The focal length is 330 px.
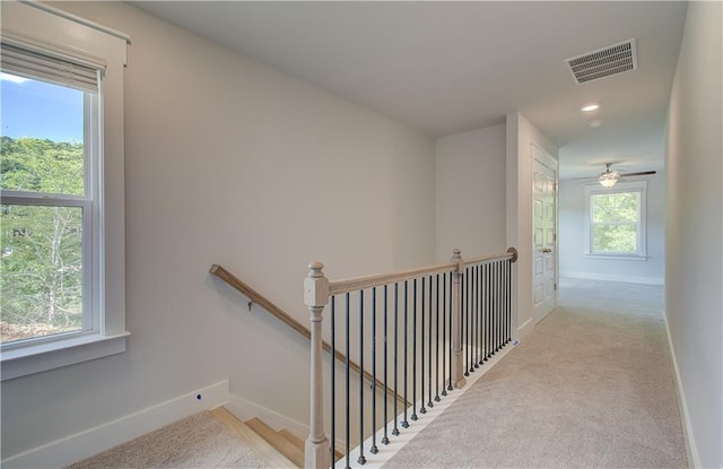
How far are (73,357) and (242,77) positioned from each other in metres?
1.88

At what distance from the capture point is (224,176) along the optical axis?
2150 millimetres

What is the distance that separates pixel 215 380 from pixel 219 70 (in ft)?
6.49

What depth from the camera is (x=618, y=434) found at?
178 centimetres

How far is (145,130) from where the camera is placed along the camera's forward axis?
182 cm

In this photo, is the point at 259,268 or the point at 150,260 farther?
the point at 259,268

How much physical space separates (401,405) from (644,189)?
22.2 ft

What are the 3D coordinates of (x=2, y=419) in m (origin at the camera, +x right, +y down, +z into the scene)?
(-1.57, 0.81, 1.45)

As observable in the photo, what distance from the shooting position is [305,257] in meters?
2.67

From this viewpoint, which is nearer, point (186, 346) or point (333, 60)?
point (186, 346)

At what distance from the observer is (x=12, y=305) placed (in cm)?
152

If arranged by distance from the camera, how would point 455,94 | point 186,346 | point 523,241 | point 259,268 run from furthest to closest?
point 523,241 > point 455,94 > point 259,268 > point 186,346

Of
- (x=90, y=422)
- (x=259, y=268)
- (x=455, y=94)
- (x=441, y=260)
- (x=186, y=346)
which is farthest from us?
(x=441, y=260)

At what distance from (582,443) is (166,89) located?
297 centimetres

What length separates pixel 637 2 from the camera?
174 centimetres

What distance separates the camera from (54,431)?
1.56 m

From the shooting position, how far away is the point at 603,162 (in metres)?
5.73

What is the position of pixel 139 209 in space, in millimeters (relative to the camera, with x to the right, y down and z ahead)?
(-1208, -135, 1803)

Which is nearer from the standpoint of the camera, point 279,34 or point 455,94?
point 279,34

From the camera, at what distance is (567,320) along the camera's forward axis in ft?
13.1

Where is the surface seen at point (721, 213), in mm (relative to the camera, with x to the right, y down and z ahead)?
(1239, -74, 1141)

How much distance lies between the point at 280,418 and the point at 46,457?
128cm

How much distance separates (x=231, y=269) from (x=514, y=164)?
2812mm
